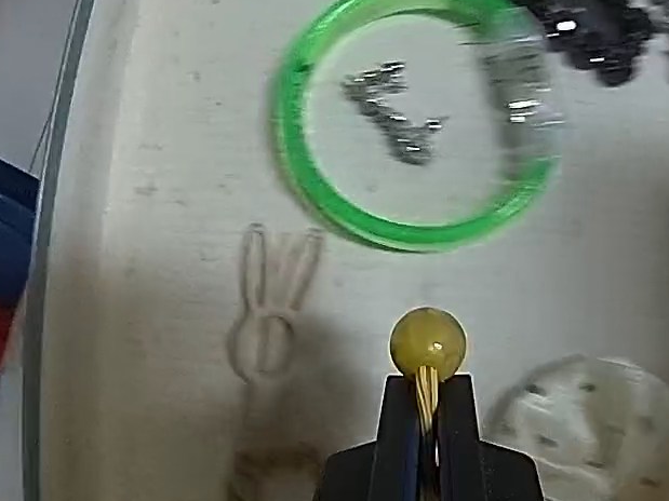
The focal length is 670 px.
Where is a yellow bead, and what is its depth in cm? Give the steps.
Position in the image: (426, 336)
Opposite edges: (390, 343), (466, 343)
Apparent span = 466 - 390 = 76 px
Physical span: about 1.4 cm
Distance from the camera = focal length * physical span / apparent span = 670 * 1.4 / 76 = 12.3 cm
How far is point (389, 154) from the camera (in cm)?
18.0
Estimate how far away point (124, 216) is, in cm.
17.3
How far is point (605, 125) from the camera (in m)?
0.188
